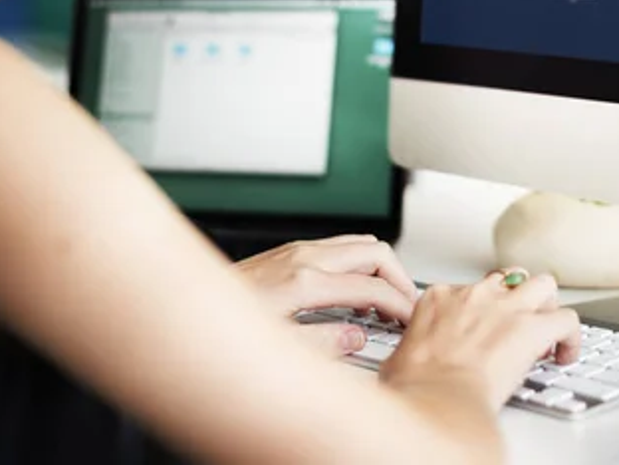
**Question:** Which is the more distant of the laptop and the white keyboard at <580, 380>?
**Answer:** laptop

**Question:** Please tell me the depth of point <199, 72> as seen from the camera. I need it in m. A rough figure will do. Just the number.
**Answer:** 1.6

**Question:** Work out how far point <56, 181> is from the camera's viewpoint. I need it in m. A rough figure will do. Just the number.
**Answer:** 0.9

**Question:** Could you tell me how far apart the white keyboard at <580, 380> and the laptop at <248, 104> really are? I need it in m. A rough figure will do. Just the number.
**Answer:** 0.5

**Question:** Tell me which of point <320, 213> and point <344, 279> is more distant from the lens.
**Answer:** point <320, 213>

